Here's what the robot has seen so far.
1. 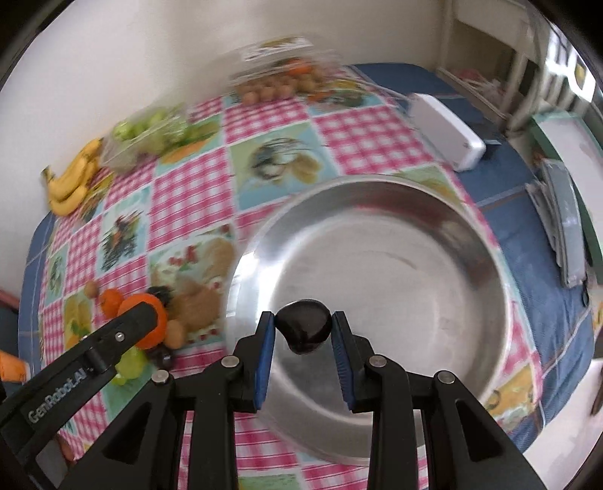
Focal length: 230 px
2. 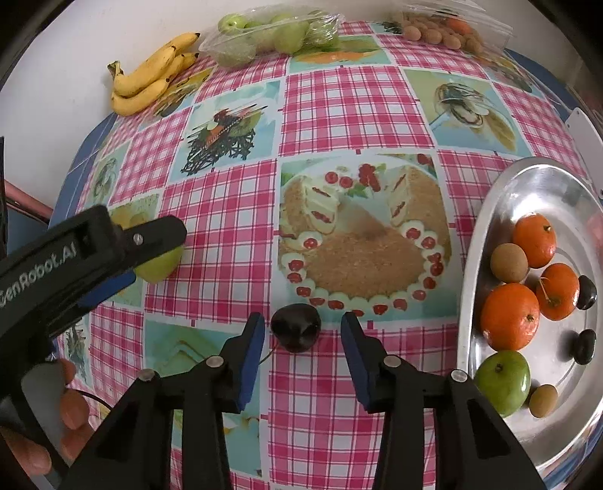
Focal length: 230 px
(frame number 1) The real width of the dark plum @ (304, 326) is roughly 1 inch.
